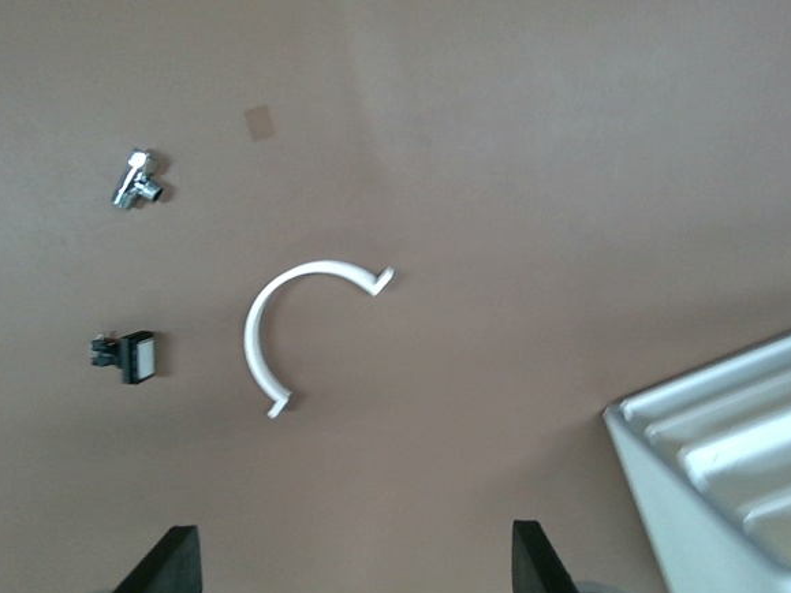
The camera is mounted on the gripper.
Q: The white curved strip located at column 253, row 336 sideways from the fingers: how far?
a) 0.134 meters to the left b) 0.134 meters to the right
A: a)
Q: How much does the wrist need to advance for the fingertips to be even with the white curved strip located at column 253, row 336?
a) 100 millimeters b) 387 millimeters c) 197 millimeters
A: b)
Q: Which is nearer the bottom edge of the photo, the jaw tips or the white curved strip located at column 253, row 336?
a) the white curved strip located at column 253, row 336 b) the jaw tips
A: b)
